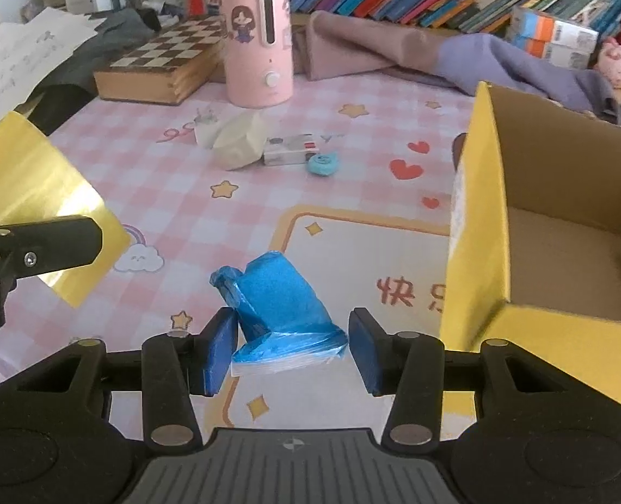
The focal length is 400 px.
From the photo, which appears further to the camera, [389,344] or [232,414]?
[232,414]

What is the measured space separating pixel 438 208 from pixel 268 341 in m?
0.27

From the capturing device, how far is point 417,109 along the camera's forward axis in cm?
48.3

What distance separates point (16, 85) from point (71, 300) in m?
0.60

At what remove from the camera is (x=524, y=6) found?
0.51m

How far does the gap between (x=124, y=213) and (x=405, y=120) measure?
0.33m

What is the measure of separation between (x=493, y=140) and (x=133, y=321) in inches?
10.77

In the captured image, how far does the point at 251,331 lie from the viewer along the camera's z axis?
137 mm

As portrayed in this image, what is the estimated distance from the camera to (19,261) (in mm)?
106

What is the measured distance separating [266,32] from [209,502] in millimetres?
456

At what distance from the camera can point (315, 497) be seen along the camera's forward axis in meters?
0.05

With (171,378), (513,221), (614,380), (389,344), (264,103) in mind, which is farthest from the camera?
(264,103)

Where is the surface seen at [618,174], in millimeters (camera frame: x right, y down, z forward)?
(283, -63, 289)

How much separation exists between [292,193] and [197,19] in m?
0.48

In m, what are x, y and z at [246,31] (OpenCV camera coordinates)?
(-0.070, -0.247, 0.405)

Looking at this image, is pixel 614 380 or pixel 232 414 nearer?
pixel 614 380

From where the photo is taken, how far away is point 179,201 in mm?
364

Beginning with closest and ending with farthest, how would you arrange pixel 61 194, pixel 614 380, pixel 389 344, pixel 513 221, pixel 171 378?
pixel 171 378, pixel 389 344, pixel 61 194, pixel 614 380, pixel 513 221

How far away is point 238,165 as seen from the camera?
1.277 feet

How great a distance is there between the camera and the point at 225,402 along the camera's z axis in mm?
240

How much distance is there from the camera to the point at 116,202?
364mm

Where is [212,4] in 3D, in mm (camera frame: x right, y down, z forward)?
(-179, -459, 641)

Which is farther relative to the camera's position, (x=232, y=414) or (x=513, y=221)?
(x=513, y=221)
